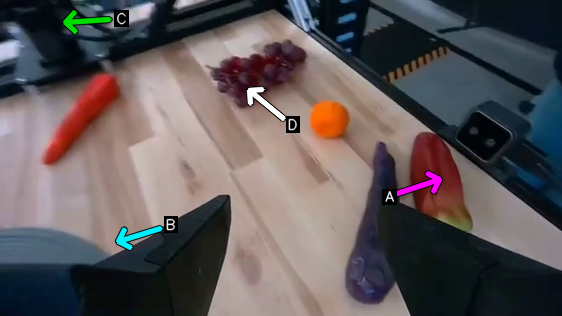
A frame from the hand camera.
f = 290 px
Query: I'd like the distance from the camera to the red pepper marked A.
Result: 0.251 m
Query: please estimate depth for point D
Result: 0.359 m
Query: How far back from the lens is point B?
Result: 0.267 m
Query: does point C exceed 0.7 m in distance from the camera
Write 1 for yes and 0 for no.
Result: 0
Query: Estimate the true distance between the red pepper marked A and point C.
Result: 0.534 m
